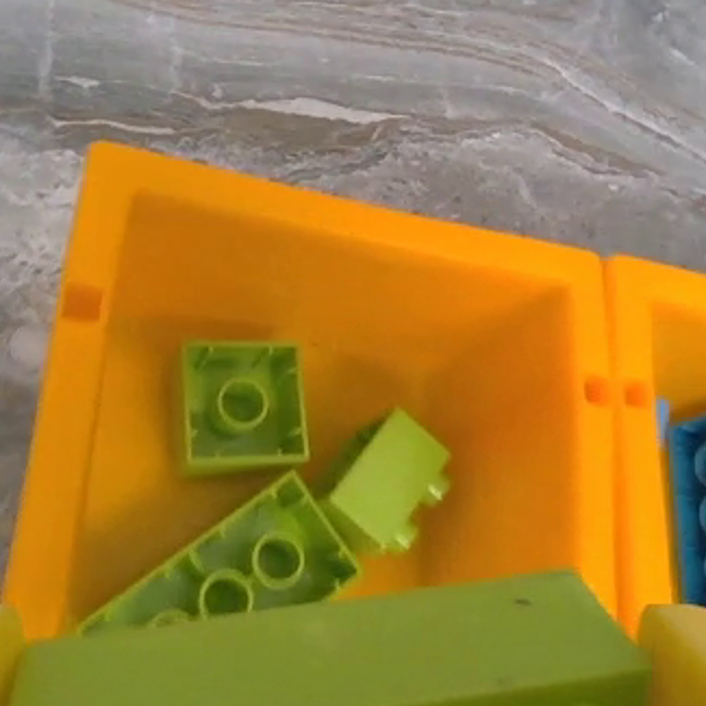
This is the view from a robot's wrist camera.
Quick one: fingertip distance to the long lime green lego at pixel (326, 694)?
1.4 cm

